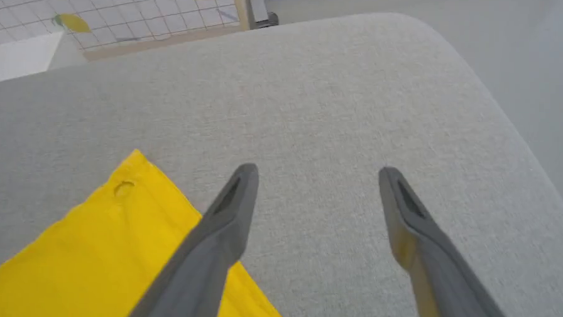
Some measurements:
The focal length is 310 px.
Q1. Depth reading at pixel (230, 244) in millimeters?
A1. 84

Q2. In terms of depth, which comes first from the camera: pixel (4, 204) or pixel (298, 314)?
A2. pixel (298, 314)

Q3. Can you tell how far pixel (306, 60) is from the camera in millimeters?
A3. 355

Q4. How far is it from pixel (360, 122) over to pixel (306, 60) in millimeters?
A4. 108

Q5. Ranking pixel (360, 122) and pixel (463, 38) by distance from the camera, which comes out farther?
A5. pixel (463, 38)

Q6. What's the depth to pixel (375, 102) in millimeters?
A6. 312

